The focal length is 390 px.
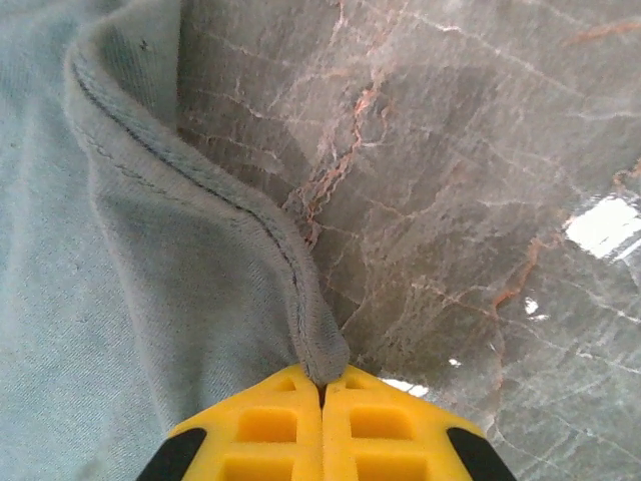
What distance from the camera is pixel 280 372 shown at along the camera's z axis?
8.6cm

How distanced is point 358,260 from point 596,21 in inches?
2.49

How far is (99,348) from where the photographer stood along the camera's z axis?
114 mm

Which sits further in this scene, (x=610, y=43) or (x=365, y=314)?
(x=365, y=314)

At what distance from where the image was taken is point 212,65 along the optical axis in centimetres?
8.6

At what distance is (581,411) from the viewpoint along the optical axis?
88 mm

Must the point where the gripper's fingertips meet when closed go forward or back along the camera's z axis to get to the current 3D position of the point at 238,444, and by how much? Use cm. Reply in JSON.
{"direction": "back", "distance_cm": 3.4}

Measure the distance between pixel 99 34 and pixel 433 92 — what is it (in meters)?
0.067

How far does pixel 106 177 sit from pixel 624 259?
11.0cm

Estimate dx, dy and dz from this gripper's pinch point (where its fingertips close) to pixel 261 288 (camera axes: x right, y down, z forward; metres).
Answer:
(-0.015, -0.023, 0.000)

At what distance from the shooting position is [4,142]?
10.3 centimetres

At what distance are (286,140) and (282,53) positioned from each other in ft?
0.059

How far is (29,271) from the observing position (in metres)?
0.111

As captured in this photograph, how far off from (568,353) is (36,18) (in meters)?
0.143

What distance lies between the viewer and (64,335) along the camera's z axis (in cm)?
11.5

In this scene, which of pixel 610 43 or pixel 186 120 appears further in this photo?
pixel 186 120

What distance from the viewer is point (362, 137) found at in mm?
83

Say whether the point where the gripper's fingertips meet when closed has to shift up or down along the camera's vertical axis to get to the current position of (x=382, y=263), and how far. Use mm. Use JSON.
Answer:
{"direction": "up", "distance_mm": 29}

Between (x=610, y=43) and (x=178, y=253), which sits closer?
(x=610, y=43)

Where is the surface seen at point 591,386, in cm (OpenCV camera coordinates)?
(5.9, 3.3, 8.6)

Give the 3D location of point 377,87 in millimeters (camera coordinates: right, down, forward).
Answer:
(11, -31, 80)

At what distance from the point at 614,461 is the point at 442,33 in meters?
0.102

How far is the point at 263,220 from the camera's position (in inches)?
3.31

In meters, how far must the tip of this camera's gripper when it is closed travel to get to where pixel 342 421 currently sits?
0.028

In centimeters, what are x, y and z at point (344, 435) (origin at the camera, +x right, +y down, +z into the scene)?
(0.3, 3.2, 6.2)
